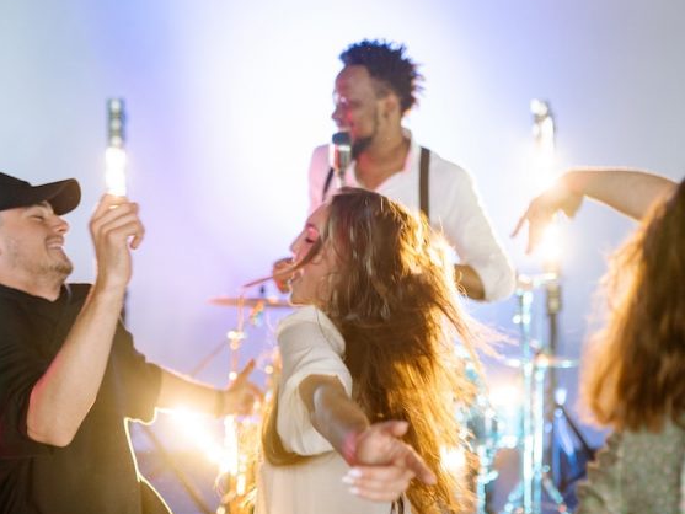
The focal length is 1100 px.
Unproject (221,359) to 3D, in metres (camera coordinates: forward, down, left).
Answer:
(7.77, 0.73, 0.85)

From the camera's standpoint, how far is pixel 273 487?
252 cm

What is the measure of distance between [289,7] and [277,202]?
4.52 ft

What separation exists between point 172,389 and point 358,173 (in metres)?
1.66

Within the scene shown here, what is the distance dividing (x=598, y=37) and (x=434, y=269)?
5.45 meters

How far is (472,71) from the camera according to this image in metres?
7.75

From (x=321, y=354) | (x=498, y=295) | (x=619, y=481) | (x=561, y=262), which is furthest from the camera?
(x=561, y=262)

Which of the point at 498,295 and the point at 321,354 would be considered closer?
the point at 321,354

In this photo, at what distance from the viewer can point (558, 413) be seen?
7321 mm

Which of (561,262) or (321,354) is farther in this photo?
(561,262)

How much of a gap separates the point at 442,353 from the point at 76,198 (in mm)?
1113

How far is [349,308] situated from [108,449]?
66 cm

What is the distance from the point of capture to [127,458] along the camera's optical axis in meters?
2.59

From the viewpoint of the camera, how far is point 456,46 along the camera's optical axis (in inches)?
306

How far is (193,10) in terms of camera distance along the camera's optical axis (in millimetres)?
7802

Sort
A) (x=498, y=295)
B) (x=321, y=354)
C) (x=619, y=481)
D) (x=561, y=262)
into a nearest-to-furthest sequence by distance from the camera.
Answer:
(x=619, y=481) → (x=321, y=354) → (x=498, y=295) → (x=561, y=262)

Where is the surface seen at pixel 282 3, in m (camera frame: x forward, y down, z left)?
(7.82, -1.79, 0.43)

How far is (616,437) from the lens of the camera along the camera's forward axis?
1571 mm

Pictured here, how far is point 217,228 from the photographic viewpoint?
774 centimetres

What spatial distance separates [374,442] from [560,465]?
568cm

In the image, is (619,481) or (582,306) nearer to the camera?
(619,481)

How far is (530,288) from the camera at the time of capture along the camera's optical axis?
5.46 metres

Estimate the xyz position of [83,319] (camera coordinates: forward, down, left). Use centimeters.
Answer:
(228, 13, 54)
